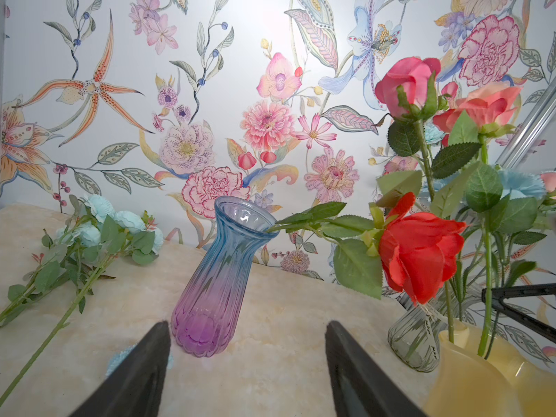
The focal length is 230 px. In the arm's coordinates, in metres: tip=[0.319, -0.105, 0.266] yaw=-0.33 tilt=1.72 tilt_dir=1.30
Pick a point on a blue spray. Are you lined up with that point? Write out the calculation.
Blue spray: pixel (113, 220)
Going straight down, the gripper lands: below the image
Offset right in the image ~ -0.200 m
Offset up in the image ~ 0.321 m
Image right, in the arm's axes = (cos(yaw), sin(yaw)) = (cos(-0.33), sin(-0.33)) = (0.946, -0.324)
Image up, in the arm's axes = (-sin(yaw), cos(yaw)) = (0.324, 0.946)
Move = offset right * image right + offset up * image up = -0.200 * (0.946, -0.324) + 0.321 * (0.324, 0.946) = (-0.085, 0.368) m
Target = tip + move = (0.319, -0.105) + (-0.085, 0.368) = (0.234, 0.263) m
Length of the move = sqrt((-0.085)**2 + 0.368**2) = 0.378 m
Lined up (within 0.02 m)? 0.378 >= 0.02, so no
